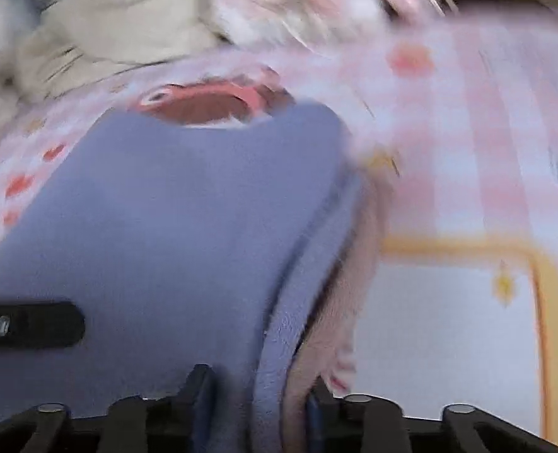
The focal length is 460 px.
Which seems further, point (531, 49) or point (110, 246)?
point (531, 49)

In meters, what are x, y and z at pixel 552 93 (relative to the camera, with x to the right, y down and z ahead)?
(0.203, -0.102, 0.300)

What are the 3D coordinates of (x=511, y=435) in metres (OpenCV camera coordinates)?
(0.044, 0.037, 0.073)

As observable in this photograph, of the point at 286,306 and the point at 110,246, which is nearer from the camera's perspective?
the point at 286,306

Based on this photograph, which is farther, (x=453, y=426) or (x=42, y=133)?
(x=42, y=133)

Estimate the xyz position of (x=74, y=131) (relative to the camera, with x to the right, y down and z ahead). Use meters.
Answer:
(-0.204, -0.099, 0.439)

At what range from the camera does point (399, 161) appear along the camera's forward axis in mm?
282

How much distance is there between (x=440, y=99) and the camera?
321mm

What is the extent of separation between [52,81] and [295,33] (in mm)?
332

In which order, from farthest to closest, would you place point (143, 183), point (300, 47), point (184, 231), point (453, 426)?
point (300, 47)
point (143, 183)
point (184, 231)
point (453, 426)

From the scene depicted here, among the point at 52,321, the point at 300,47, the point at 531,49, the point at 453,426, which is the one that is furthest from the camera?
the point at 300,47

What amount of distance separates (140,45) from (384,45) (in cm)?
27.8

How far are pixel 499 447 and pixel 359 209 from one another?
0.108 meters

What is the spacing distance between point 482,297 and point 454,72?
21.7 centimetres

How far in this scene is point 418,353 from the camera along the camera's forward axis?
190 millimetres

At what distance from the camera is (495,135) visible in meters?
0.279

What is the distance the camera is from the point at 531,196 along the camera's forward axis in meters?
0.236

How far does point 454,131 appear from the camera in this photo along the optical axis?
29.1cm

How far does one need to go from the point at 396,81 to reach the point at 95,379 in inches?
12.06

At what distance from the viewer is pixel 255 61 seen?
1.437ft

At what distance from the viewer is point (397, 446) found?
75 millimetres

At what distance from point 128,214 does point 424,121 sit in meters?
0.210

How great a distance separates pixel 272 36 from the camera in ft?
1.439
